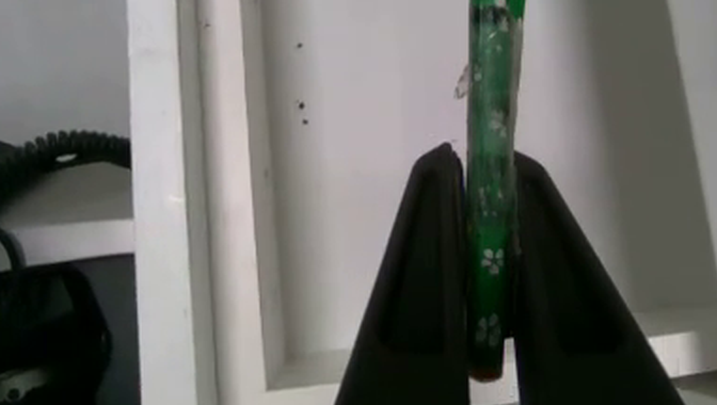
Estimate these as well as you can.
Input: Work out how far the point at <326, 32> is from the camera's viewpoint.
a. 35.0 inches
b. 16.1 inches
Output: b
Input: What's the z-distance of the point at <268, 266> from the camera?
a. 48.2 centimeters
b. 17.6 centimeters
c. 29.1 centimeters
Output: c
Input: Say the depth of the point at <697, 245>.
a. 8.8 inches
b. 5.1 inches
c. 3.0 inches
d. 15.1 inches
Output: d
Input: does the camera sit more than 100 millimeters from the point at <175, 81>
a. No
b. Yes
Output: b
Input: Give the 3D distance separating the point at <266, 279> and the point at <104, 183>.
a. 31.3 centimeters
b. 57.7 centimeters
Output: a
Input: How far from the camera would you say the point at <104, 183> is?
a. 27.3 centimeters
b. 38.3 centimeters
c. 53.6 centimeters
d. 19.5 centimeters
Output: c
